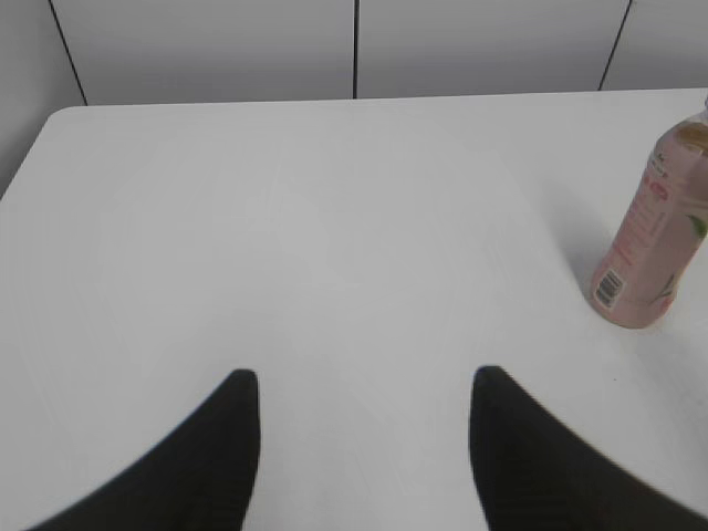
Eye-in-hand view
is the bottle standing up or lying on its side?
standing up

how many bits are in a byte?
eight

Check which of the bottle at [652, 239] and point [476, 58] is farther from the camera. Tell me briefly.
Point [476, 58], I'd say.

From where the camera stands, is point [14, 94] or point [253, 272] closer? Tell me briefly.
Point [253, 272] is the nearer one.

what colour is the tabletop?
white

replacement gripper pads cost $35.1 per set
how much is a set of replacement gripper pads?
$35.1

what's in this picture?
a white table with a pinkish bottle near the right edge, seen from above two dark gripper fingers.

